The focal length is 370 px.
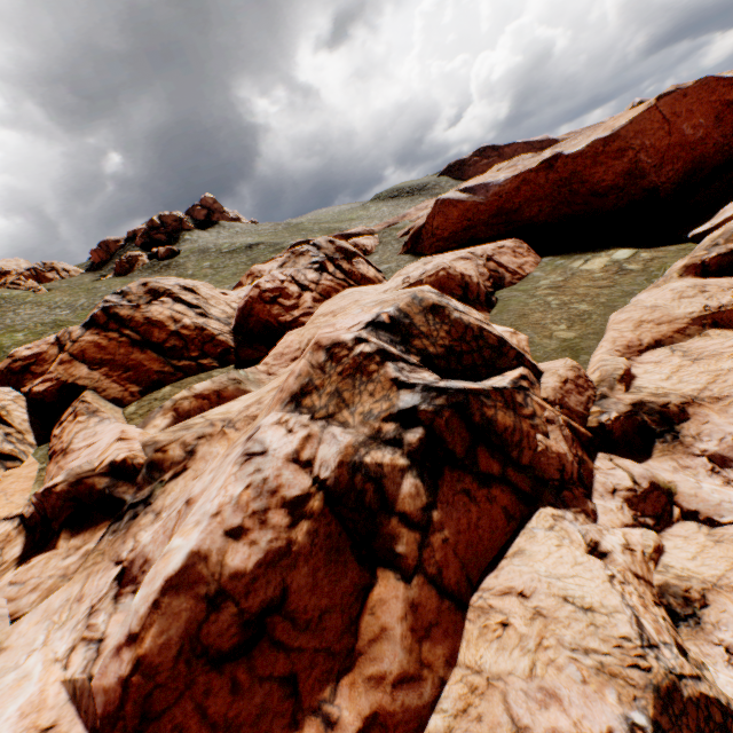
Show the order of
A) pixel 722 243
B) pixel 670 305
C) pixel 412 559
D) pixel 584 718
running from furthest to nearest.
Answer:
pixel 722 243, pixel 670 305, pixel 412 559, pixel 584 718

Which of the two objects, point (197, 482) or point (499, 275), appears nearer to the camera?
point (197, 482)

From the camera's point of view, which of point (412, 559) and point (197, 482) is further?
point (197, 482)

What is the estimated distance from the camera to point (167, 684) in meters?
6.30

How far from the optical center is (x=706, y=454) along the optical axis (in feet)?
35.7

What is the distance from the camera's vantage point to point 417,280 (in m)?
25.3

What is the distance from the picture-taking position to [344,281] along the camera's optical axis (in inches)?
1278

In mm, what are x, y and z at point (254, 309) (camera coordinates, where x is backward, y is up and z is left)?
(-28594, 4423, 8712)

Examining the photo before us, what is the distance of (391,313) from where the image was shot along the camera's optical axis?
12477 millimetres

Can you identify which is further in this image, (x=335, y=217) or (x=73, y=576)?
(x=335, y=217)

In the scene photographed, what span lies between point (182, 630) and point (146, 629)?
0.62m

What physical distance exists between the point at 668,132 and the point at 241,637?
4569 centimetres

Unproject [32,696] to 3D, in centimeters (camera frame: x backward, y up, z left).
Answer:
(-841, -759, 766)

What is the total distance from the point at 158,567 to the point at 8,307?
6688cm

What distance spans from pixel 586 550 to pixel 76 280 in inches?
3289

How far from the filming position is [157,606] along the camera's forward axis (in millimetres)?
6652

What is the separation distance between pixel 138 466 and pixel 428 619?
44.1 feet

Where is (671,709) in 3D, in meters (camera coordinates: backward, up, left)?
(-5.50, -5.14, -4.58)

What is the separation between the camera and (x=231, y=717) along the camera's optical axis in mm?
6668

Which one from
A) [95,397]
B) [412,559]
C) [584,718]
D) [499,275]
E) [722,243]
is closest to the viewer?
[584,718]

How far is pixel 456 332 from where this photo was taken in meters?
12.9

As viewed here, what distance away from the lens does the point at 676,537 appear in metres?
9.75

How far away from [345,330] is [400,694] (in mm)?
9530
